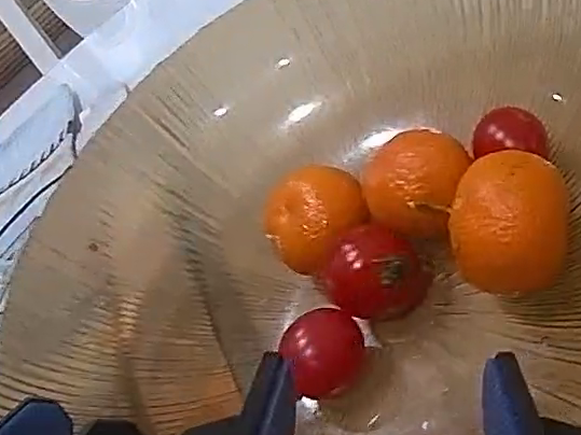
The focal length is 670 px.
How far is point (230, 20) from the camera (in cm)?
28.7
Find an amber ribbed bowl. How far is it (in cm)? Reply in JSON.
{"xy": [151, 292], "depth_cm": 27.6}
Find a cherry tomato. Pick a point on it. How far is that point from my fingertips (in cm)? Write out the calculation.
Where the fingertips would meet: pixel (388, 391), depth ≈ 12.9 cm
Cherry tomato: pixel (510, 126), depth ≈ 23.0 cm
Ahead = object depth − fingertip depth = 23.0 − 12.9 = 10.1 cm
Right of the fingertips ≈ 4.4 cm
Down from the fingertips ≈ -6.5 cm
Distance = √(ahead² + right² + down²) = √(10.1² + 4.4² + (-6.5)²) = 12.8 cm
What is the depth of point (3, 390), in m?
0.203
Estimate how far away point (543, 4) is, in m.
0.242
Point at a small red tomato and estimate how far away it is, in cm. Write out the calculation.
Position in the image: (324, 340)
Edges: (307, 312), (342, 390)
Apparent span = √((342 − 307)² + (390 − 312)²) = 85 px
True span ≈ 2.9 cm
Distance from the camera = focal length × true span / apparent span = 670 × 2.9 / 85 = 22.9 cm
